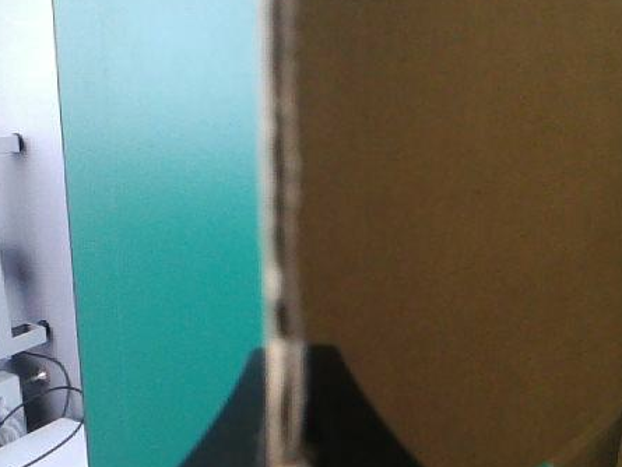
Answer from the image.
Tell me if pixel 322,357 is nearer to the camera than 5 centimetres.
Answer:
No
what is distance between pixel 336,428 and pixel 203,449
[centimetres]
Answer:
1.7 centimetres
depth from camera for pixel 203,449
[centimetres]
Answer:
8.4 centimetres
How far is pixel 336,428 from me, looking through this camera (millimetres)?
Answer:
89 millimetres
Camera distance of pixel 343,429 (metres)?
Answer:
0.089 metres
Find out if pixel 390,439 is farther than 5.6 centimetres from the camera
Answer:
Yes
